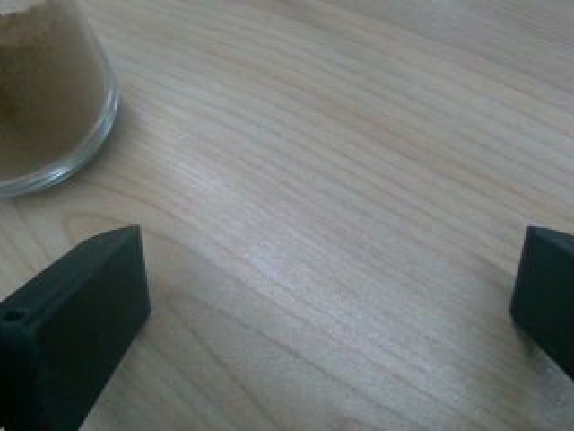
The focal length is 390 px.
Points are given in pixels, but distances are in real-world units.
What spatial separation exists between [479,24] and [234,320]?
12.1 cm

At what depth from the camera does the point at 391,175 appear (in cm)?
10.0

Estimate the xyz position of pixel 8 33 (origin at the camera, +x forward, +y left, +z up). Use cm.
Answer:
(7.5, 5.3, 3.5)

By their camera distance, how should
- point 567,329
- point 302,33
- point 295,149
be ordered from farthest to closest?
1. point 302,33
2. point 295,149
3. point 567,329

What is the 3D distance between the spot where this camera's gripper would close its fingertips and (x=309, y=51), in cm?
5.9

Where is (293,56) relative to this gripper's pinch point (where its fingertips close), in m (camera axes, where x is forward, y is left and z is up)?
(0.009, 0.009, 0.056)

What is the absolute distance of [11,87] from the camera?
78 mm

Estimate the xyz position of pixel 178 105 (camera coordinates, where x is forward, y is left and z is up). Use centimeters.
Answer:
(11.3, 3.1, 3.2)

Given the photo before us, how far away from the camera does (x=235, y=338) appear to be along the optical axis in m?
0.082

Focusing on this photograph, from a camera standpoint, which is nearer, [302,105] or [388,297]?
[388,297]

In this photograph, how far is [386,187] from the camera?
0.323 feet

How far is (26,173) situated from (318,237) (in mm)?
71

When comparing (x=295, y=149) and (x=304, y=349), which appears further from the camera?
(x=295, y=149)

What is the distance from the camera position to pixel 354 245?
0.092 meters

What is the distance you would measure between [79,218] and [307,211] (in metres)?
0.057

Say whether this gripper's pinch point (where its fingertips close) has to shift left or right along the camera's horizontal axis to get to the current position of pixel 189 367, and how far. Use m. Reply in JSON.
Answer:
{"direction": "left", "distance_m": 0.031}

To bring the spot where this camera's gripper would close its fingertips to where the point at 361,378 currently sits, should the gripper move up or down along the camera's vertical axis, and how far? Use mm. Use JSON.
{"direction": "down", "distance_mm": 26}

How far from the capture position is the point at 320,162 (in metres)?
0.103

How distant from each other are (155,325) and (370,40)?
0.344ft

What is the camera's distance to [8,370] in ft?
0.163

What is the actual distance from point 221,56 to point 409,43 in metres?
0.060

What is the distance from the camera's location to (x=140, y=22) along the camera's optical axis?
0.428 ft

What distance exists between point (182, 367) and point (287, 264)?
31mm

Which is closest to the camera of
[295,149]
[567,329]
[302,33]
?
[567,329]

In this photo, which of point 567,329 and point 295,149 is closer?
point 567,329

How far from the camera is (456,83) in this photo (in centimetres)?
11.5

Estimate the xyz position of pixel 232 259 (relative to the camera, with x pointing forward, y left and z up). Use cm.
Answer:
(9.1, 1.3, -1.0)
